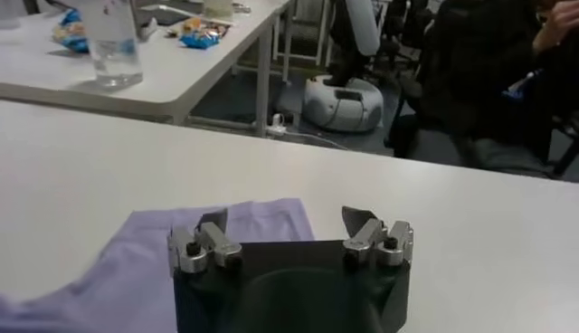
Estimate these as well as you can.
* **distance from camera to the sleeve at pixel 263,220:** 269 mm.
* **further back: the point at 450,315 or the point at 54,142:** The point at 54,142.
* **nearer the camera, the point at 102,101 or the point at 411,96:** The point at 102,101.
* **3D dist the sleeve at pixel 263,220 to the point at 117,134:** 228 mm.
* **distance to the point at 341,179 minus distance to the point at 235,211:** 54 mm.
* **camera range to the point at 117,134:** 363 mm.
